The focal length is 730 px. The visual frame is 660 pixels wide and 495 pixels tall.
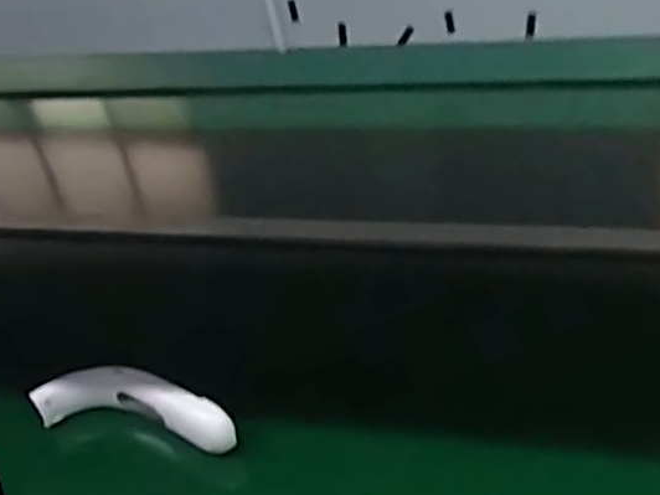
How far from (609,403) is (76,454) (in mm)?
686

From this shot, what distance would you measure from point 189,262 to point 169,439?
28.3cm

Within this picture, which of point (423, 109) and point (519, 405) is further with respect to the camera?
point (423, 109)

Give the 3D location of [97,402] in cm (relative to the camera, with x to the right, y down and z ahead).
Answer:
(-21.7, 14.5, 68.0)

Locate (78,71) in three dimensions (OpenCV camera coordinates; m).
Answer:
(-0.402, -0.282, 1.164)

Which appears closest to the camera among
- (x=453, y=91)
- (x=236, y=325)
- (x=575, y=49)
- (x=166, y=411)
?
(x=166, y=411)

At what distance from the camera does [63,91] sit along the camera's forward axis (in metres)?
1.261

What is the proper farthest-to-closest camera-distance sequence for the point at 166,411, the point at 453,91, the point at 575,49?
the point at 453,91, the point at 575,49, the point at 166,411

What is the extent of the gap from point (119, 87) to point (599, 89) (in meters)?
0.792

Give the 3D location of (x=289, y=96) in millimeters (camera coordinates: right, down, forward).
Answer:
(-71, -266, 1279)

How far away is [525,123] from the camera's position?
4.292 feet

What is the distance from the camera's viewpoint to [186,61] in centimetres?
113.3

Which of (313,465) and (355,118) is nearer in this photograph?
(313,465)

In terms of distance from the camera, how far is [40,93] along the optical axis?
1276 millimetres

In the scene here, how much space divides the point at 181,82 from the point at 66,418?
2.210 ft

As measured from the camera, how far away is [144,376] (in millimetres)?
650

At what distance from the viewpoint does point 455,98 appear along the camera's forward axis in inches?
48.50

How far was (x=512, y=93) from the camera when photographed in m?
1.211

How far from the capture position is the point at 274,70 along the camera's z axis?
1191 mm

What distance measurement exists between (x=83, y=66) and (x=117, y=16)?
862mm

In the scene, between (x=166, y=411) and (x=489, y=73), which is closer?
(x=166, y=411)

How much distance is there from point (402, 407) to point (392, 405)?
0.015 m

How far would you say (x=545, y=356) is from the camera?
955 millimetres
